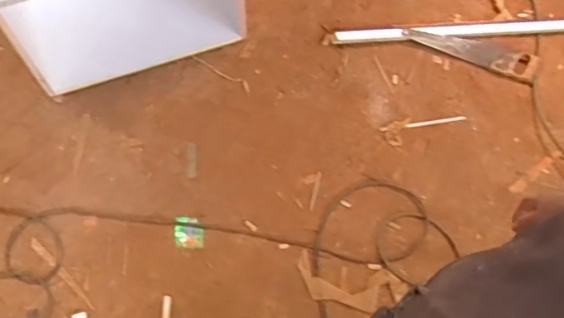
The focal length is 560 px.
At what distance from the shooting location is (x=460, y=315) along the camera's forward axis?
32.7 cm

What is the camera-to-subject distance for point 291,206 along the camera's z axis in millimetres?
1415

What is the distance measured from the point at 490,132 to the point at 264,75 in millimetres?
647

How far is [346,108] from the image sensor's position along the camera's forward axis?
60.71 inches

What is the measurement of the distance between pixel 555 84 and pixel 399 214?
2.085ft

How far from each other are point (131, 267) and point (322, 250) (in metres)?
0.47

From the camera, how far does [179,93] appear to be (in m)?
1.53

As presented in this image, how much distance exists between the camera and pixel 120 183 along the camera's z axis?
1431 mm

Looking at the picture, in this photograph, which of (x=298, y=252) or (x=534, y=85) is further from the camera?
(x=534, y=85)

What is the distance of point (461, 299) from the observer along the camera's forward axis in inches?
13.70

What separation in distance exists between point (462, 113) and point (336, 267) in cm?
57.9

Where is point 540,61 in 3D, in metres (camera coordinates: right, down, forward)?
(0.749, -0.282, 1.625)

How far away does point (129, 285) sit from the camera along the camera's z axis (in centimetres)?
134.0

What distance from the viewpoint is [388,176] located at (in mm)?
1447

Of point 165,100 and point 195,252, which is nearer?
point 195,252

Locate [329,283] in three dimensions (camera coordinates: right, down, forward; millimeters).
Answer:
(113, 297, 1332)

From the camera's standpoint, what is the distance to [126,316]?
1.31 meters

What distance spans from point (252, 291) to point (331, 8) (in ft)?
2.84

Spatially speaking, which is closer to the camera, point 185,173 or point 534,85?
point 185,173

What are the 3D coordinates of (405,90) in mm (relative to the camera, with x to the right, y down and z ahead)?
(346, -191, 1563)

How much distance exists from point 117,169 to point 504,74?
1.12 m
